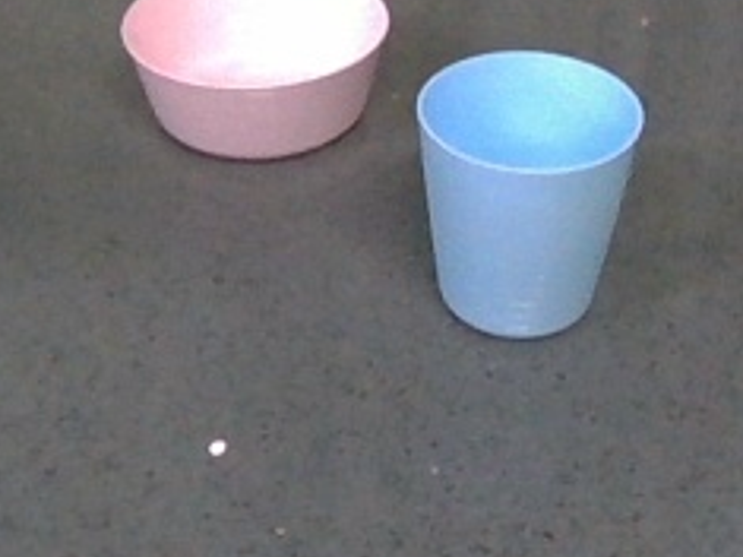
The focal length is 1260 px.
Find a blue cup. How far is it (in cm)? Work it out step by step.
Pixel: (526, 134)
Edge pixels: (531, 52), (531, 337)
Span in pixels = 337 - 52 = 285 px
Physical span ≈ 10.4 cm
Distance from the camera = focal length * physical span / span in pixels = 1260 * 10.4 / 285 = 46.0 cm
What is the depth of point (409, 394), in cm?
43.3
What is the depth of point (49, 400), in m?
0.433
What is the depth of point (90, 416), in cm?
42.5
